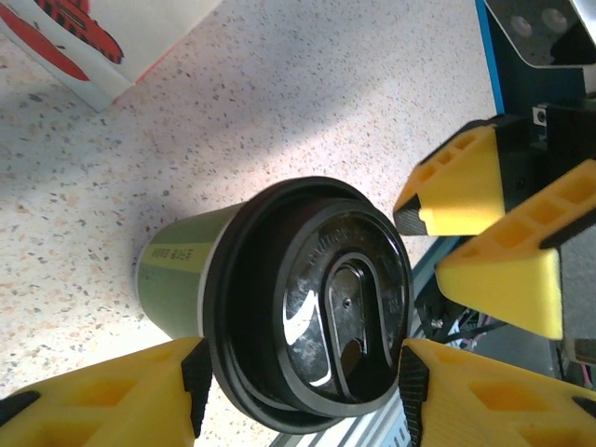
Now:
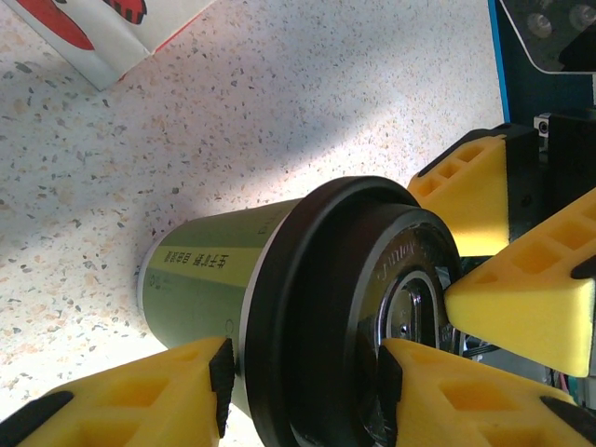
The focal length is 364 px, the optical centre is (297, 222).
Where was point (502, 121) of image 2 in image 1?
[494, 113]
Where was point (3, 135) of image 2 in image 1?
[21, 153]
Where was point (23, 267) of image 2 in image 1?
[40, 259]
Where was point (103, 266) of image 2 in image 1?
[106, 258]
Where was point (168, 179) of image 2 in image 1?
[159, 183]
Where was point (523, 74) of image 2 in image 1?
[515, 68]
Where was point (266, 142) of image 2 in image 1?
[248, 147]
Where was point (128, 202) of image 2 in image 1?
[125, 204]
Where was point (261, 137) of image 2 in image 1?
[243, 143]
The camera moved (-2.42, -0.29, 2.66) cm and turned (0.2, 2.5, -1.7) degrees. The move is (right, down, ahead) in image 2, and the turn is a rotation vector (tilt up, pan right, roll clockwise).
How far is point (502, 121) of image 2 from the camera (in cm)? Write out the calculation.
Same point in image 1: (494, 113)
Lens distortion: small
Without the rotation = (494, 113) rotated by (-0.2, -2.5, 1.7) degrees = (477, 122)
Shift in x = 477 - 502 = -25 px
Pixels from centre = 477 - 297 = 180 px
Depth = (focal length * move right - pixels from centre * move ahead) / shift = (364 * (-2.42) - 180 * 2.66) / (-25) = (-880.88 - 478.8) / (-25) = -1359.68 / (-25) = 54.4 cm
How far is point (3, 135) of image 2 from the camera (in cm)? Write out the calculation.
Same point in image 1: (21, 153)
Lens distortion: small
Without the rotation = (21, 153) rotated by (-0.2, -2.5, 1.7) degrees = (-2, 143)
Shift in y = 143 - 135 = 8 px, too small to triangulate
Depth ~ 13.1 cm
